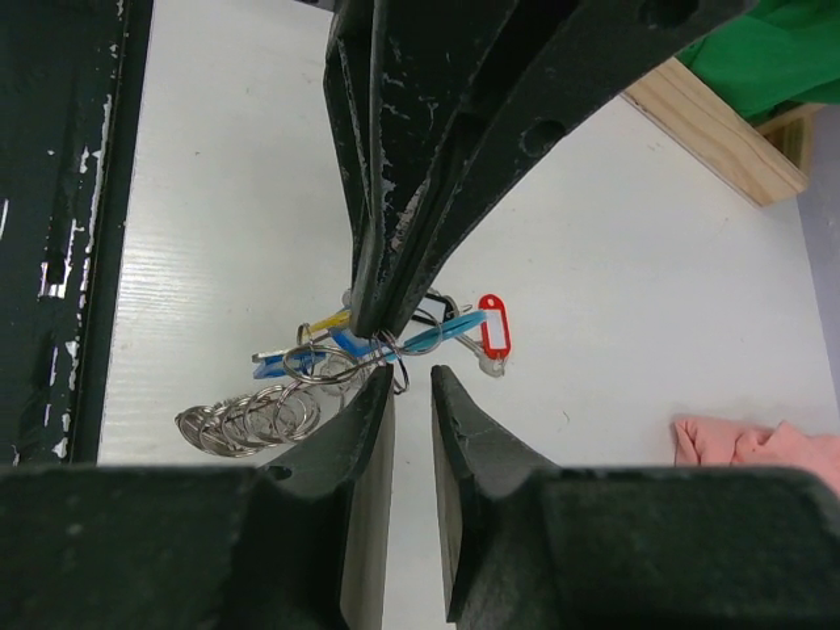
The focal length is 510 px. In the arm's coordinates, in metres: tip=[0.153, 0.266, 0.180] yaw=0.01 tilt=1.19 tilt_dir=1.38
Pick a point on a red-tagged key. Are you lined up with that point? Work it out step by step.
Red-tagged key: pixel (494, 328)
Where the gripper would land if lowered vertically: (284, 412)
Offset right in the picture ≈ 0.146 m
Offset up in the picture ≈ 0.064 m
Picture right, in the arm's axes = (cos(yaw), sin(yaw)) = (cos(0.01), sin(0.01)) = (1.000, 0.010)
Picture up, in the arm's axes = (-sin(yaw), cos(yaw)) = (-0.010, 1.000)
Move = offset right × picture right + offset up × picture up = 0.146 × (1.000, 0.010) + 0.064 × (-0.010, 1.000) = (0.145, 0.065) m
New position = tip + move = (0.153, 0.266) + (0.145, 0.065) = (0.298, 0.331) m
Distance to move = √(0.145² + 0.065²) = 0.159 m
Lined up (within 0.02 m)? 0.159 ≥ 0.02, so no
